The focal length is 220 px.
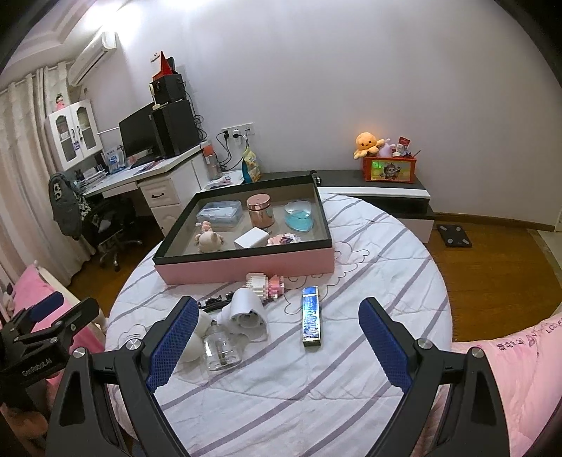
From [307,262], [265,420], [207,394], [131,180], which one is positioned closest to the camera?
[265,420]

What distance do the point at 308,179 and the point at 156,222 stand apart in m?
2.19

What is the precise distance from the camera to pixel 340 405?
0.518 ft

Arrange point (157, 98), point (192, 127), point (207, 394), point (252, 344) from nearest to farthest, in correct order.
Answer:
point (207, 394), point (252, 344), point (157, 98), point (192, 127)

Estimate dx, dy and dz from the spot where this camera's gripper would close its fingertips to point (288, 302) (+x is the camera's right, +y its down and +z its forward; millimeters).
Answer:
(14, 43, 148)

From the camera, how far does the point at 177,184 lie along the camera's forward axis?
120.0cm

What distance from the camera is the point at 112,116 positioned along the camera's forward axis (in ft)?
4.76

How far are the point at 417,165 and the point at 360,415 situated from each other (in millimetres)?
1563

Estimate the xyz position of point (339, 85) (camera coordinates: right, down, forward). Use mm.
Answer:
(386, -960, 1050)

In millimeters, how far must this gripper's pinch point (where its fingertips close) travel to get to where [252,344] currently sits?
138

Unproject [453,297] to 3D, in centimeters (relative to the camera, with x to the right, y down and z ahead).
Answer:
(98.6, 31.2, 87.9)

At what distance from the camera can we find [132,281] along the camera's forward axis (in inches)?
13.97

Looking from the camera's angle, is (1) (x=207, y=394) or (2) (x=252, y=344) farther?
(2) (x=252, y=344)

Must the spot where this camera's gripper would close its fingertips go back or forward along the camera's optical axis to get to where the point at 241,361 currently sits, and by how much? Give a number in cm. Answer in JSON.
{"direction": "forward", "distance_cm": 8.8}

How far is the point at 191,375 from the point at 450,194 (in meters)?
1.84

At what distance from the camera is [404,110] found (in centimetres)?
102.1

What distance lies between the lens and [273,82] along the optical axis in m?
1.12

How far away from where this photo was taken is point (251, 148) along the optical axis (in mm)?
1458

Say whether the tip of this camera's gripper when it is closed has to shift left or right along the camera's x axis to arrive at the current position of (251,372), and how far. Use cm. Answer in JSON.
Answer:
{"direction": "left", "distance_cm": 2.8}

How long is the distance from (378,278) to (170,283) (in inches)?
12.90

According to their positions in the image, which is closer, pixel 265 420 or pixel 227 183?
pixel 265 420

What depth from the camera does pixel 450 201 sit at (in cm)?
127.4

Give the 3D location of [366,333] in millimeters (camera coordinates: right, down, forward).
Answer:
(46, 47, 97)

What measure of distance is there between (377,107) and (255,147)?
0.89 meters

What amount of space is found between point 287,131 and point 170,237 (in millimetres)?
1235

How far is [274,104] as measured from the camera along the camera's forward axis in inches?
48.10

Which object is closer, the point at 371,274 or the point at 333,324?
the point at 333,324
